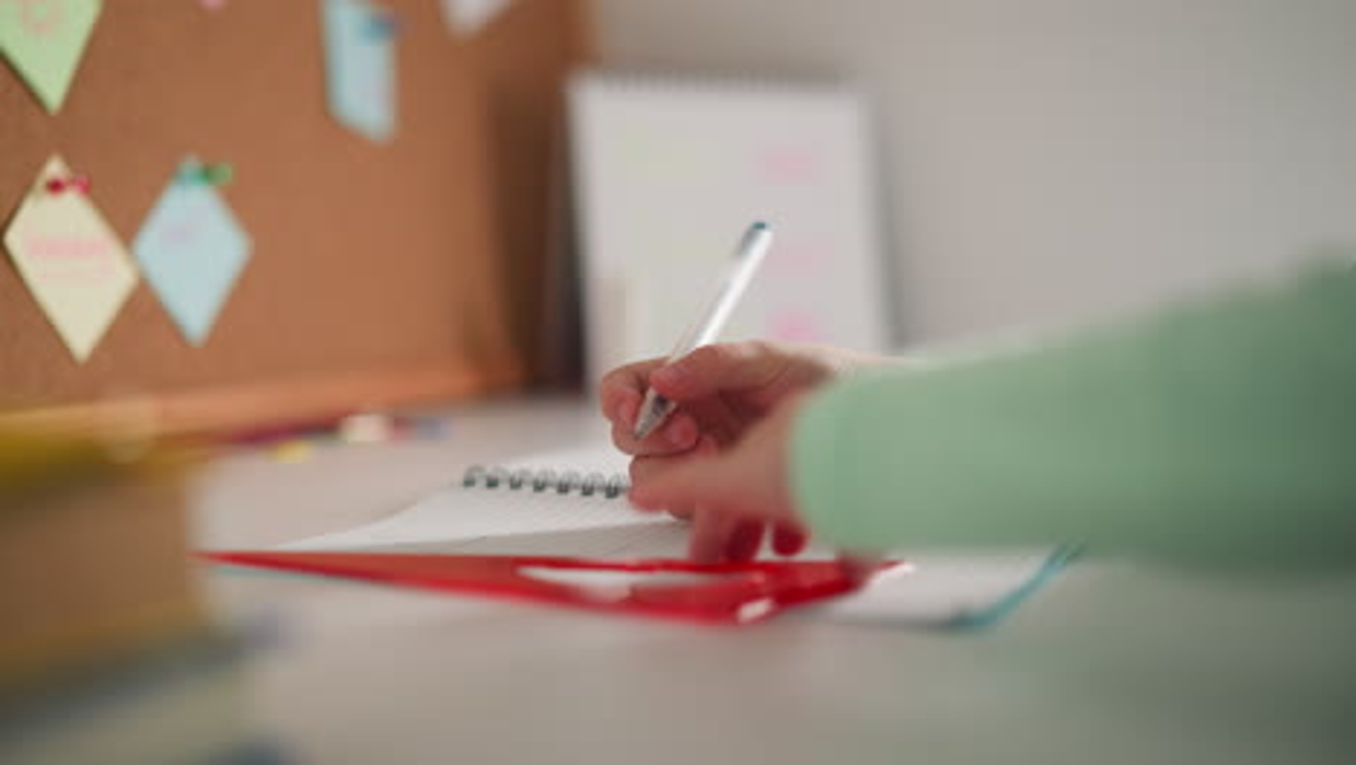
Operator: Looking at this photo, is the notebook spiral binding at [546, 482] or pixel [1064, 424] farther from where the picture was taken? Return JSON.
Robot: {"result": "notebook spiral binding at [546, 482]"}
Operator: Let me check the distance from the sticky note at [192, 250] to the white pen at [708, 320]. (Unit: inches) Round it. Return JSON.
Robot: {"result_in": 13}
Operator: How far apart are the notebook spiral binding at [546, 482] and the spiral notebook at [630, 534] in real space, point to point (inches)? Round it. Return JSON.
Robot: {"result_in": 3}
